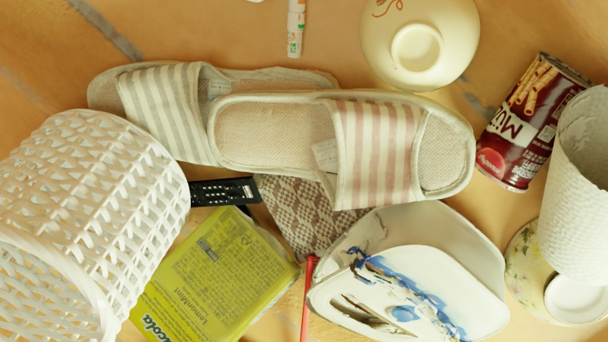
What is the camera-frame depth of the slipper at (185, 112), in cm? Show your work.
Opposite edges: (105, 71), (336, 88)
Real size across the view ≈ 24.0 cm
Size in the image = sqrt((336 - 105)^2 + (88 - 71)^2) = 232 px
Focal length ≈ 690 px
Depth = focal length * real size / size in the image = 690 * 24.0 / 232 = 71.4 cm
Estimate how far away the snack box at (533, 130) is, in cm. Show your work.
Opposite edges: (567, 65), (492, 179)
Real size across the view ≈ 13.2 cm
Size in the image = sqrt((567 - 492)^2 + (179 - 65)^2) = 136 px
Depth = focal length * real size / size in the image = 690 * 13.2 / 136 = 67.0 cm
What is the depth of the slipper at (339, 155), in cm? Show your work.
Opposite edges: (209, 148), (475, 148)
Real size across the view ≈ 25.3 cm
Size in the image = 475 - 209 = 266 px
Depth = focal length * real size / size in the image = 690 * 25.3 / 266 = 65.6 cm
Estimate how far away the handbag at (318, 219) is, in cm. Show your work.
Opposite edges: (254, 174), (324, 253)
Real size across the view ≈ 11.2 cm
Size in the image = sqrt((324 - 254)^2 + (253 - 174)^2) = 106 px
Depth = focal length * real size / size in the image = 690 * 11.2 / 106 = 72.9 cm
